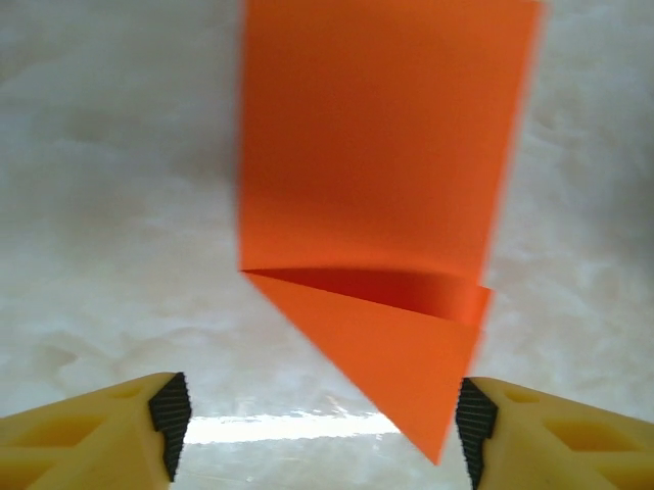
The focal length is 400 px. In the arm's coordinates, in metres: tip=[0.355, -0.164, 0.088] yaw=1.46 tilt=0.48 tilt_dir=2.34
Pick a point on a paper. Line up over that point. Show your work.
Paper: pixel (380, 111)
Where the gripper would land: (266, 317)
Offset right in the image: about 0.048 m
Offset up in the image: about 0.084 m
Image right, in the arm's axes = (cos(yaw), sin(yaw)) = (cos(1.46), sin(1.46)) = (0.111, 0.994)
Image up, in the arm's axes = (-sin(yaw), cos(yaw)) = (-0.994, 0.111)
Move = offset right * image right + offset up * image up = 0.048 * (0.111, 0.994) + 0.084 * (-0.994, 0.111) = (-0.078, 0.057) m
New position = tip + move = (0.355, -0.164) + (-0.078, 0.057) = (0.277, -0.107) m
Distance to move = sqrt((-0.078)^2 + 0.057^2) = 0.097 m
Lined up before the move (within 0.02 m)? 0.097 >= 0.02, so no
